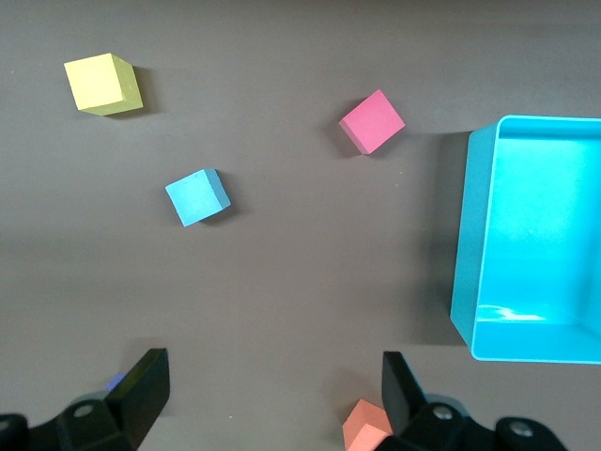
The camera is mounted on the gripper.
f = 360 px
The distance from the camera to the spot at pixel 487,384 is 602 mm.
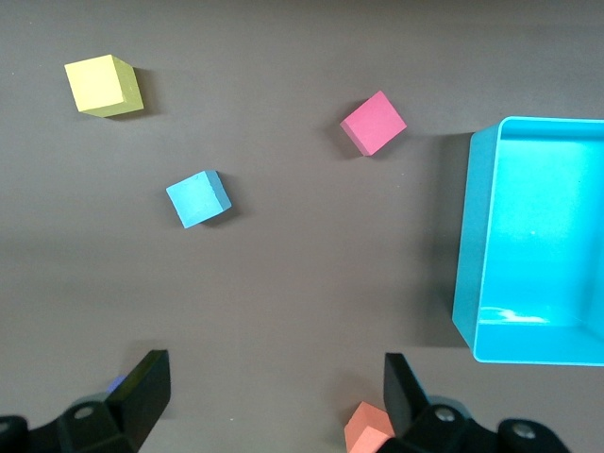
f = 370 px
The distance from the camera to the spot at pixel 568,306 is 572 mm.
